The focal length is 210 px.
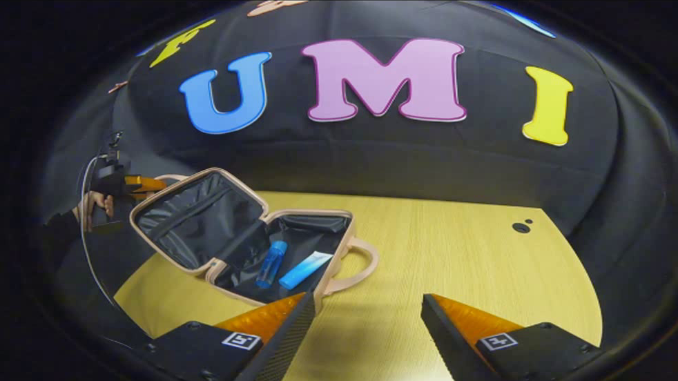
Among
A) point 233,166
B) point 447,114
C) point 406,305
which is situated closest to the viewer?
point 406,305

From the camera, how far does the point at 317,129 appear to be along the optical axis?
1.734ft

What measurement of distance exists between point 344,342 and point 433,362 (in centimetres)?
14.7

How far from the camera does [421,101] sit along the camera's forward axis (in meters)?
0.401

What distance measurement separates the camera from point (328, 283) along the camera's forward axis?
331 mm

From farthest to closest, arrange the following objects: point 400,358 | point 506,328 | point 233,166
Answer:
point 233,166
point 400,358
point 506,328

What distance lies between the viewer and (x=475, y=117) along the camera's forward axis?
38.0cm

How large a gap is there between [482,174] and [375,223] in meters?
0.341

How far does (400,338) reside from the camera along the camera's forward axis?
0.744 feet

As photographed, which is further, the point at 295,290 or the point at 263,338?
the point at 295,290

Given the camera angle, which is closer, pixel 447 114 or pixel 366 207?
pixel 447 114

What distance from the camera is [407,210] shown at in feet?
1.806

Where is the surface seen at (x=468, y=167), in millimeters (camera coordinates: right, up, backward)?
(338, 87, -477)

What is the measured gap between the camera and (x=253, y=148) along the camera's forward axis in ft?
2.033

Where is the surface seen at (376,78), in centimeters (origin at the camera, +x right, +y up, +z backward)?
(7.0, 29.4, -39.1)

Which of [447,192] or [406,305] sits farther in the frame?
[447,192]

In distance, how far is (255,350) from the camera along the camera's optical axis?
0.176 ft

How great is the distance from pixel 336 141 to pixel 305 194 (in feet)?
0.836

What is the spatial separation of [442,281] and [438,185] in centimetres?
32.9

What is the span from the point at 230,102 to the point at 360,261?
629mm

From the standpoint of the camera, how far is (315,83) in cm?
43.2

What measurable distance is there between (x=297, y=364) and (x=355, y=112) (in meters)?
0.584

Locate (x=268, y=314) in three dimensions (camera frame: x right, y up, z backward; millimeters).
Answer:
(-45, -79, -96)
